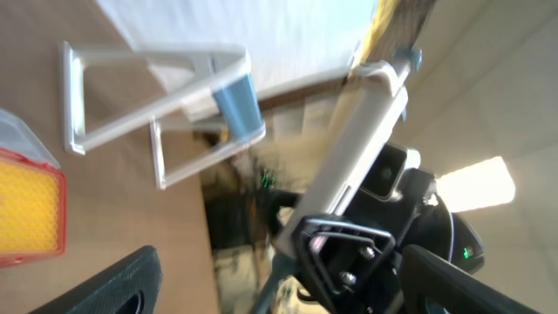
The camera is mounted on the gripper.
Compared with the jaws, the stand @ (160,109) is off to the left.
The gripper's remaining advance to be level with the stand @ (160,109) is 31.5 centimeters.
Between the pipette @ (362,143) and the tip box @ (28,205), the end effector is closest to the pipette.
